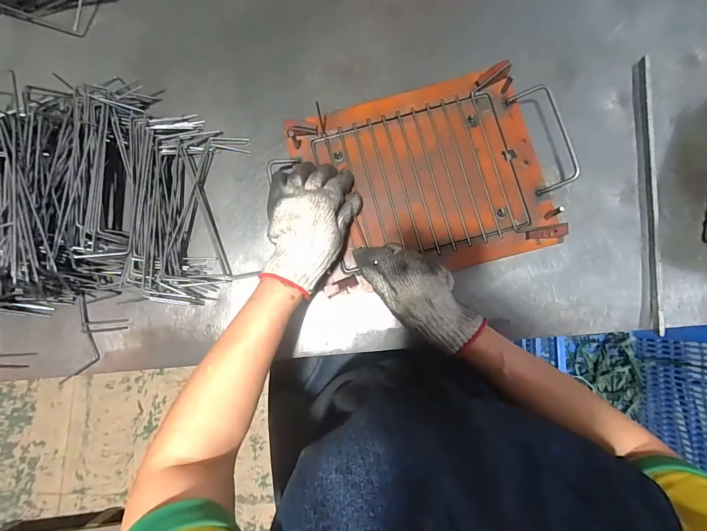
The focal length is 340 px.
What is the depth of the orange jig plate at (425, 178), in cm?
43.6
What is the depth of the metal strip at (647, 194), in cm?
43.3
